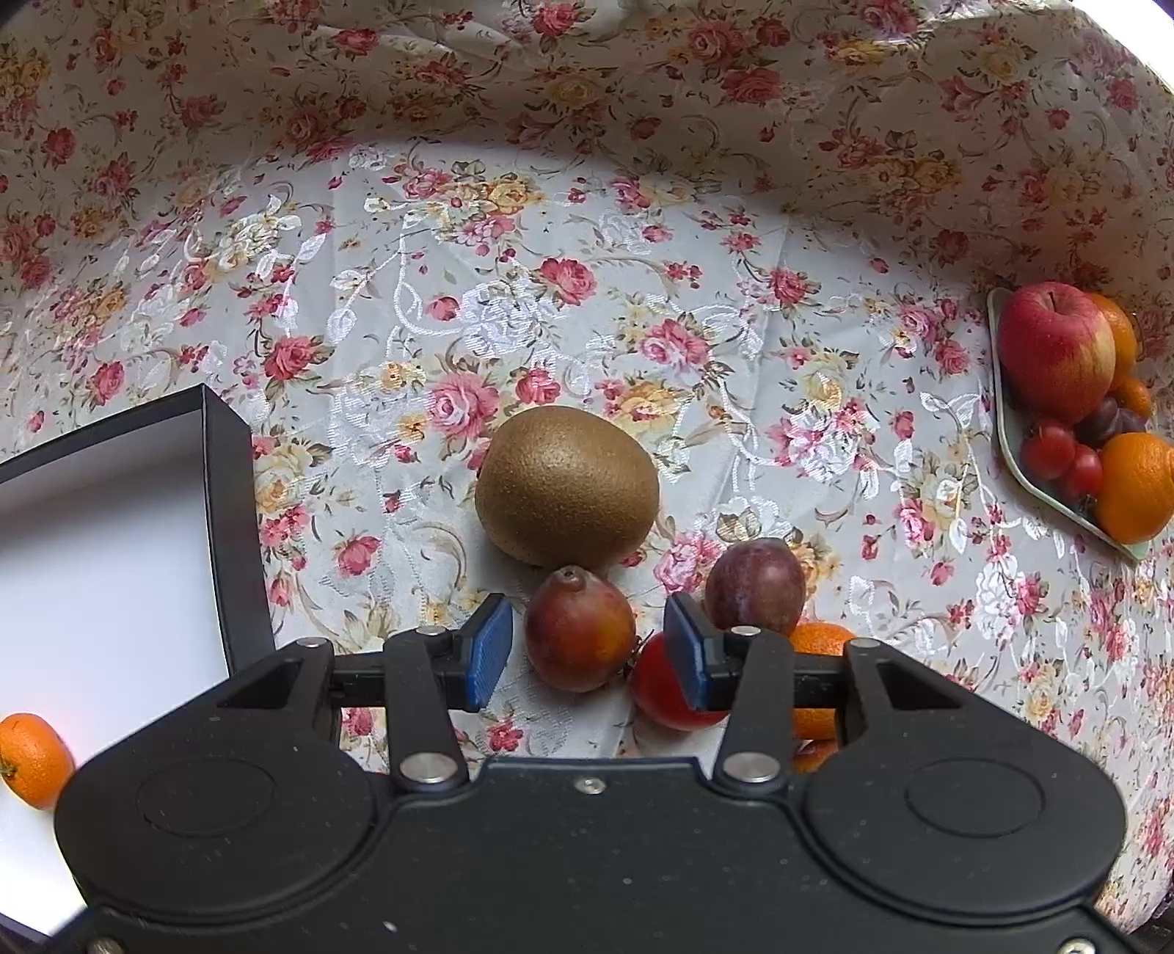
Can you measure the box seen at (233,514) to the kiwi seen at (567,485)?
0.107 metres
Quick one: depth of the kiwi seen at (567,485)?
0.151 metres
would the reddish plum seen at (580,630) be more than 0.07 metres across
nope
